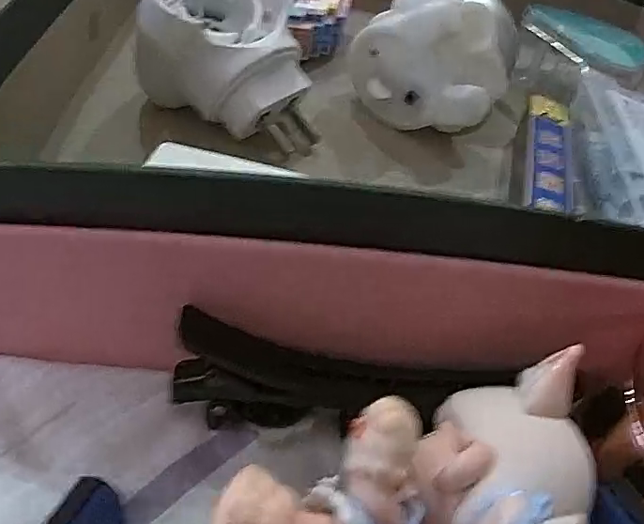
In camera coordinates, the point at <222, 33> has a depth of 16.2 centimetres.
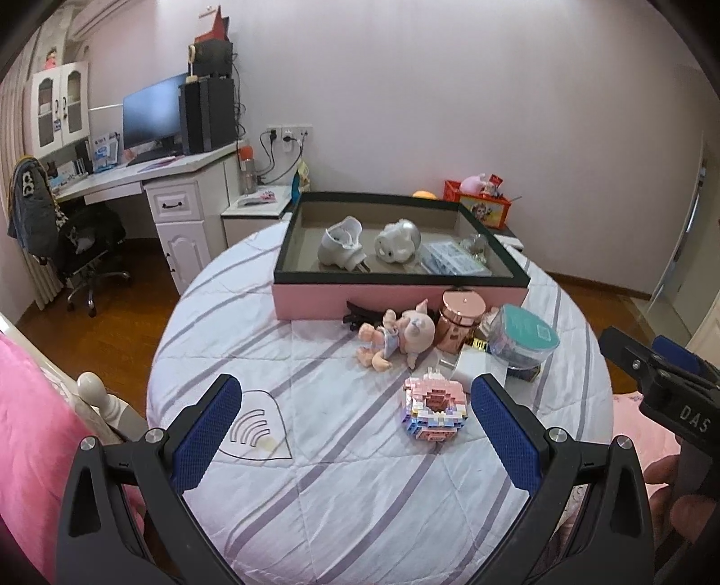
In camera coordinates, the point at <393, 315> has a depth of 24.2 centimetres.
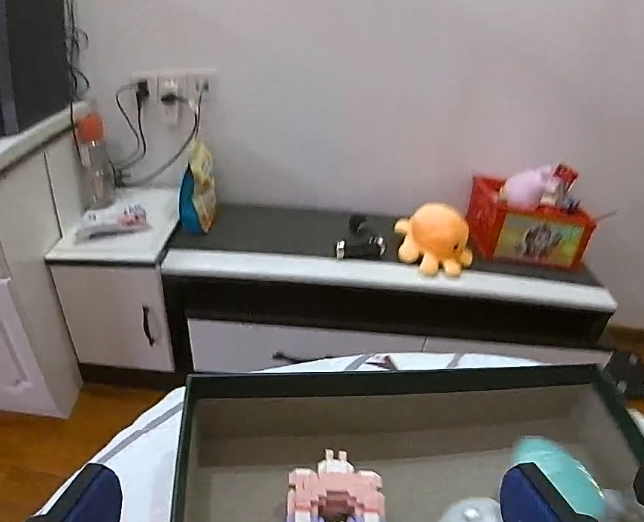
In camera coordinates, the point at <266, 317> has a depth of 107.3 centimetres.
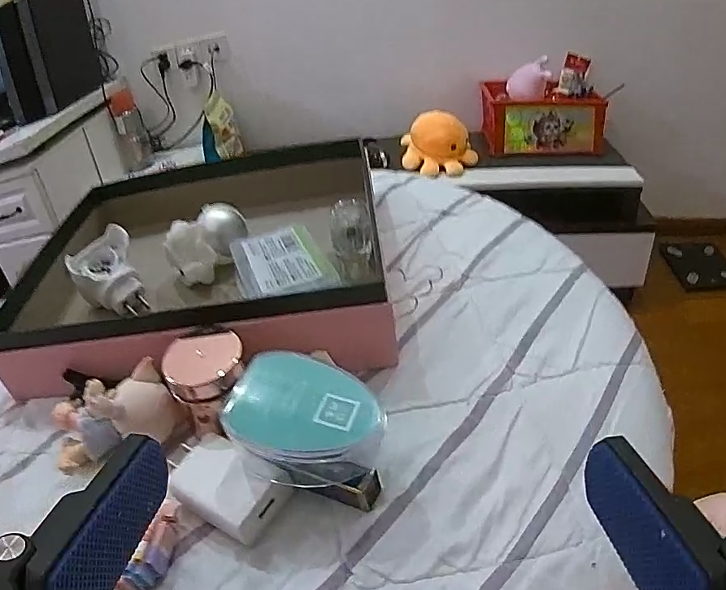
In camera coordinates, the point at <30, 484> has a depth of 23.6 centimetres.
